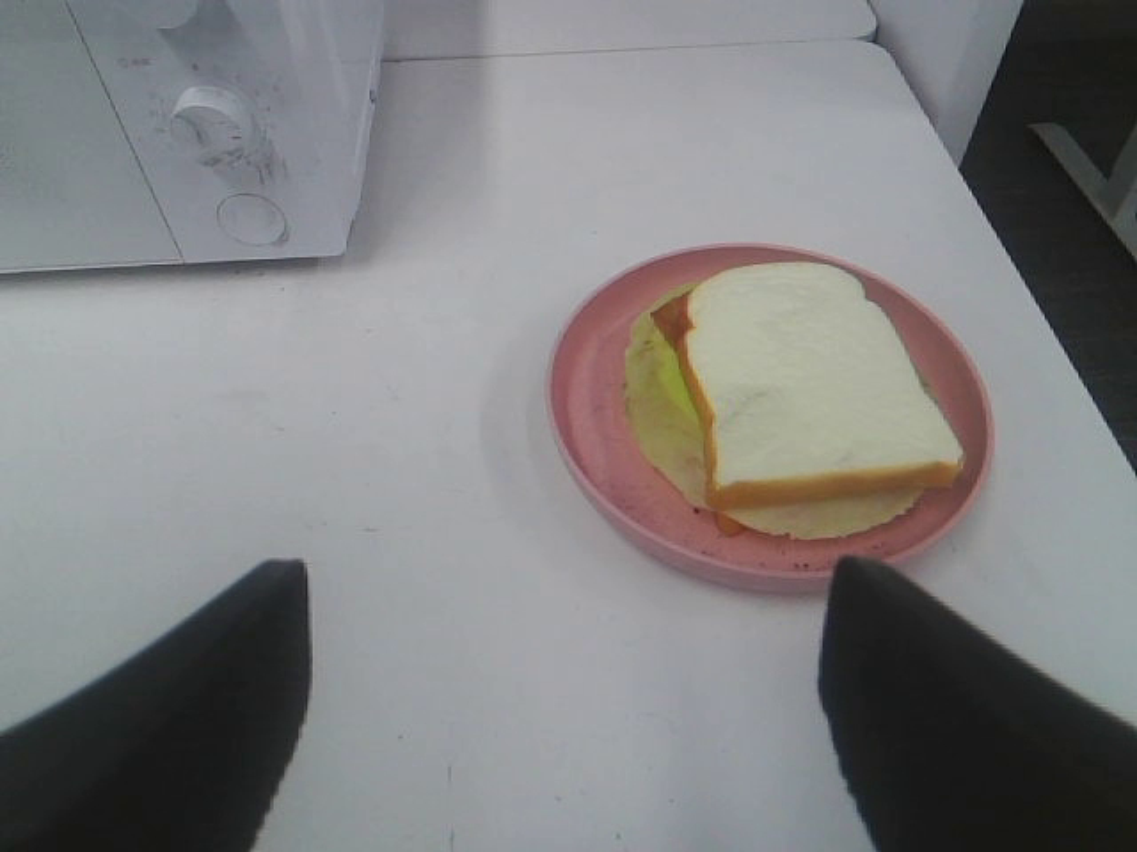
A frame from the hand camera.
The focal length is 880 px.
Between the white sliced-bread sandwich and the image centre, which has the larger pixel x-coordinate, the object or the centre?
The object
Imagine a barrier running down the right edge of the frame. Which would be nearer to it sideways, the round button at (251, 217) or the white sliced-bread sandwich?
The white sliced-bread sandwich
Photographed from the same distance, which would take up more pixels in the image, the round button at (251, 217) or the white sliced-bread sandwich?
The white sliced-bread sandwich
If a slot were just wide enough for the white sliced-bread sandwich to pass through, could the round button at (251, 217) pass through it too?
Yes
